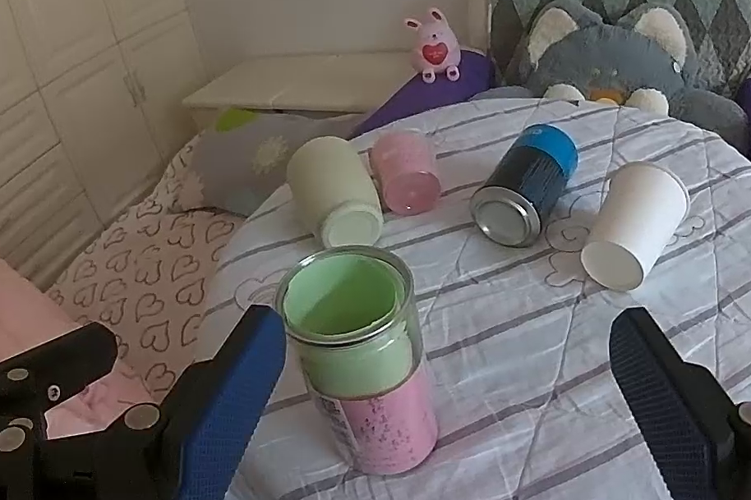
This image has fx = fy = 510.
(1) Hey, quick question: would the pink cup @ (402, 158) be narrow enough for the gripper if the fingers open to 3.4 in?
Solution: yes
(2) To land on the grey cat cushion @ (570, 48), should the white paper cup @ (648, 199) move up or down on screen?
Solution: up
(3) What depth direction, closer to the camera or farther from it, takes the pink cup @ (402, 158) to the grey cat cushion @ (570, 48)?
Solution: farther
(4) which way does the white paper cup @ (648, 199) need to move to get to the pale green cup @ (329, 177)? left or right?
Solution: left
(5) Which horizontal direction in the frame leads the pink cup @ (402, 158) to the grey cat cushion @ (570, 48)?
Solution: right
